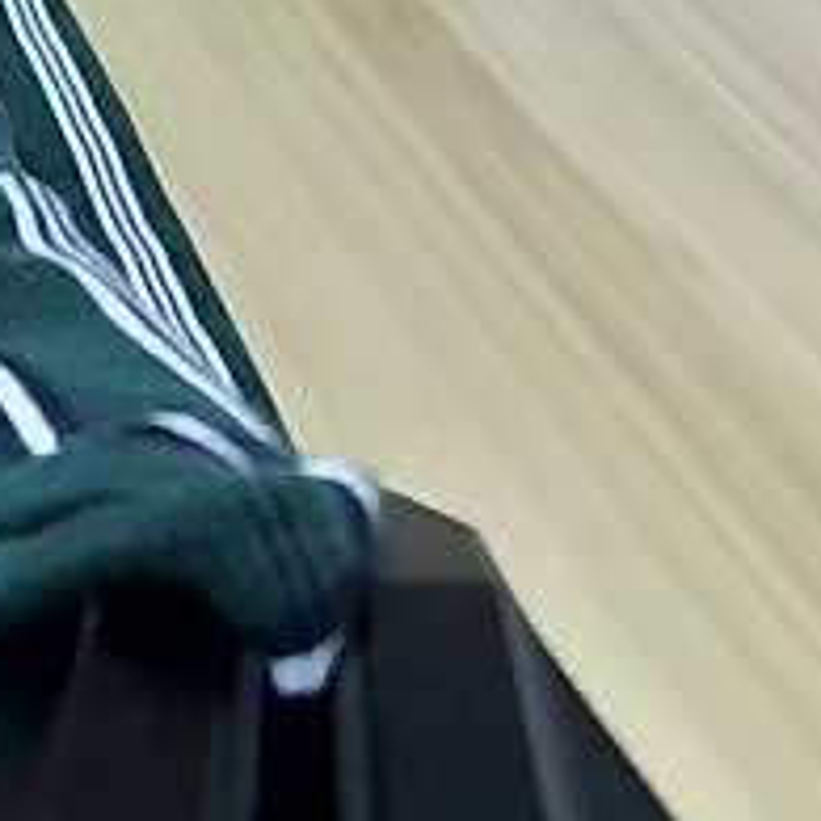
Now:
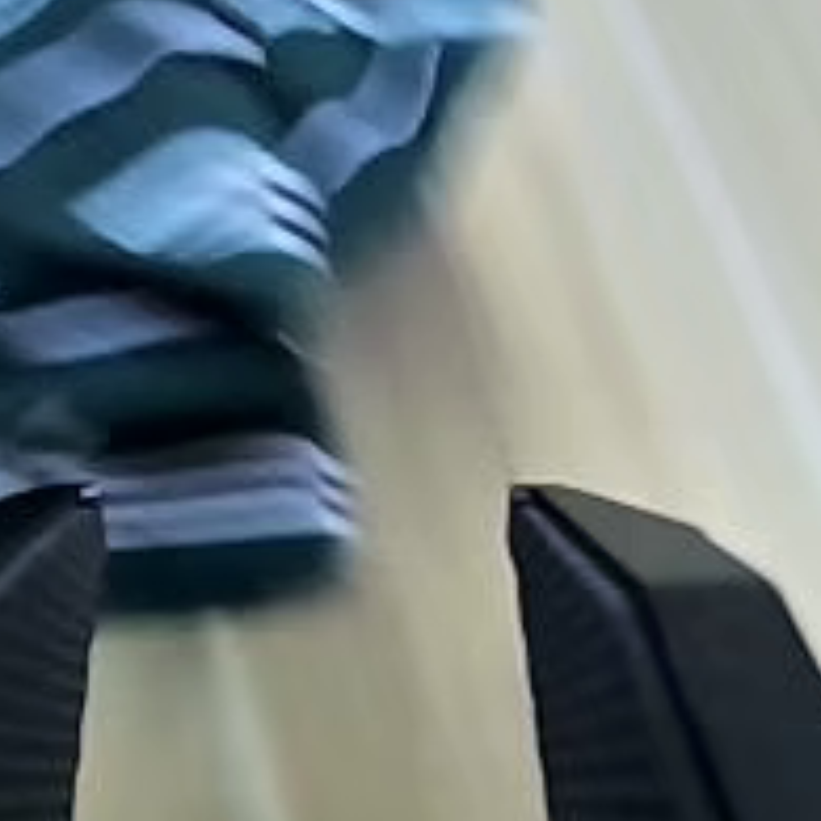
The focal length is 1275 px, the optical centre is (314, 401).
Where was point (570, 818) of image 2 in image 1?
on the gripper
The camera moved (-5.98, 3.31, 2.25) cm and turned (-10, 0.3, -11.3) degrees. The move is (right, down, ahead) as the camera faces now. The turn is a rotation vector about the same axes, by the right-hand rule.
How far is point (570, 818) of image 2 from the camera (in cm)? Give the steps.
Same point in image 1: it moves with the camera, so can't triangulate
Estimated depth ≈ 8.3 cm
